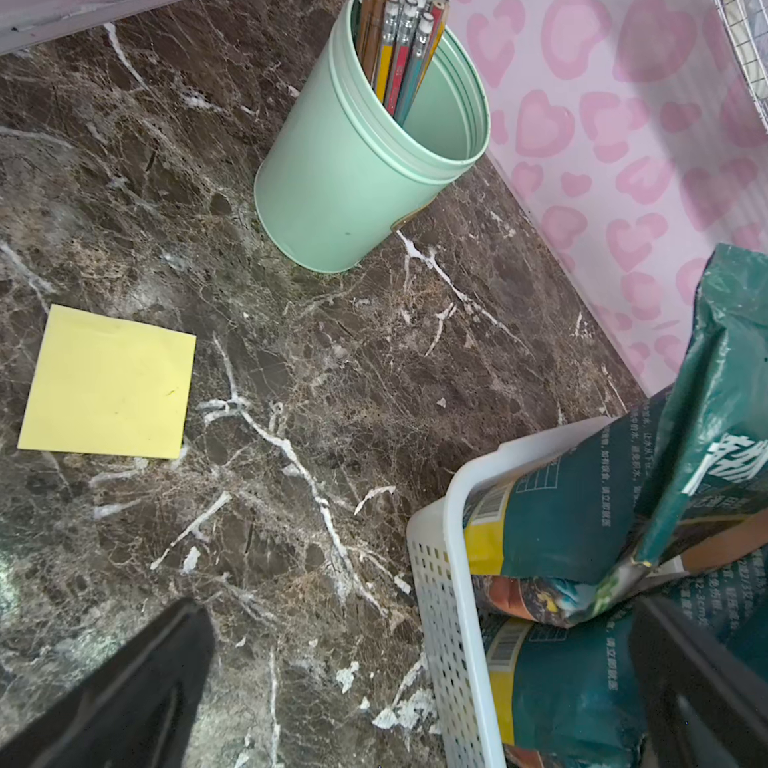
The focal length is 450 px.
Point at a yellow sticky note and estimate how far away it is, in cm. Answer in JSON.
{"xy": [108, 381], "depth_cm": 26.7}
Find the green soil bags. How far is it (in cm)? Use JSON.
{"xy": [763, 397], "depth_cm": 18.6}
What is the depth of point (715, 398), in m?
0.18
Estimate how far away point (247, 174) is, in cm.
35.6
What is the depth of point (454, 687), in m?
0.31
